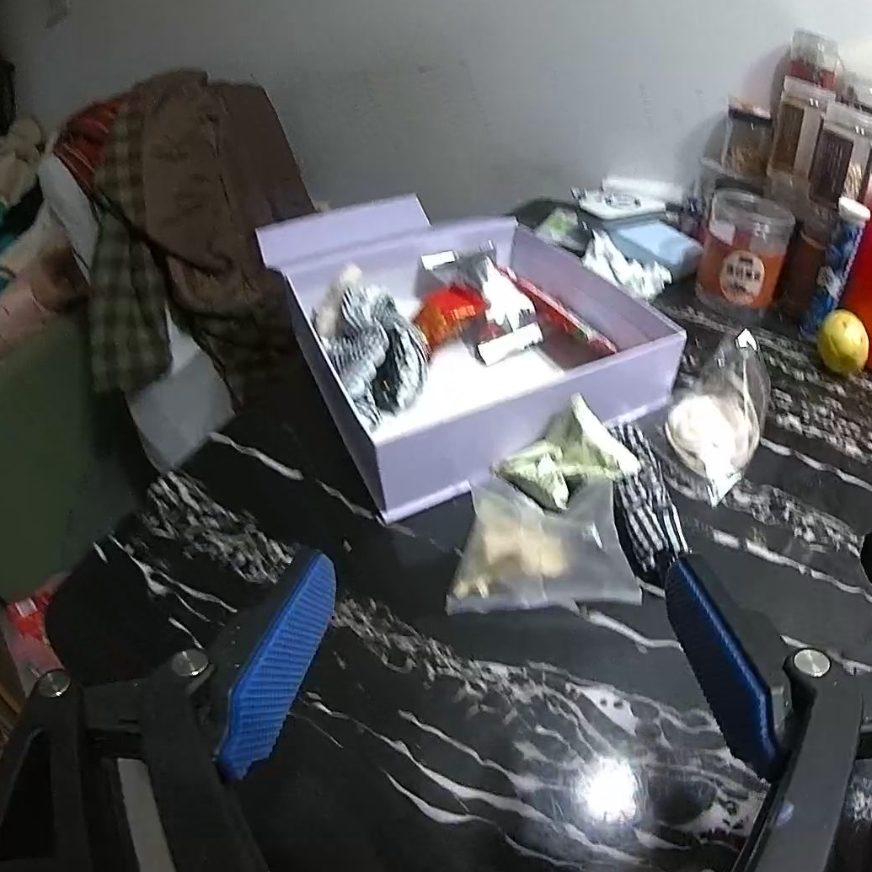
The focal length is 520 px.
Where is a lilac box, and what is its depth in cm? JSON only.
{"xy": [476, 412], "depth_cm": 26.7}
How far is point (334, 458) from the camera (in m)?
0.314
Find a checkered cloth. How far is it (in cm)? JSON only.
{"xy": [644, 510], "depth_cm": 26.7}
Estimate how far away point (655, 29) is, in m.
0.498
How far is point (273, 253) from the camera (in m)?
0.565
